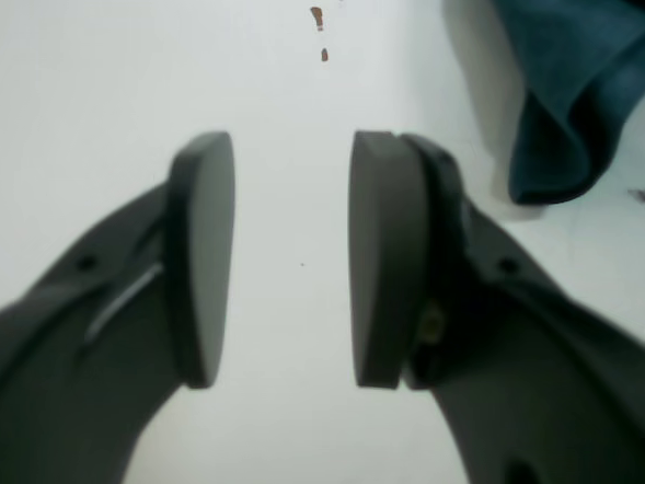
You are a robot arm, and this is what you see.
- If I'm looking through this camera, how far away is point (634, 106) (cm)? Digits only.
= 18.5
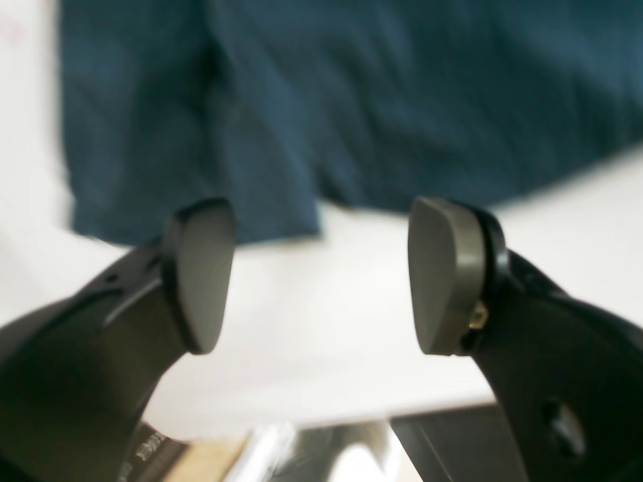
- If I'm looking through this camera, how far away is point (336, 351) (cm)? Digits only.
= 24.9
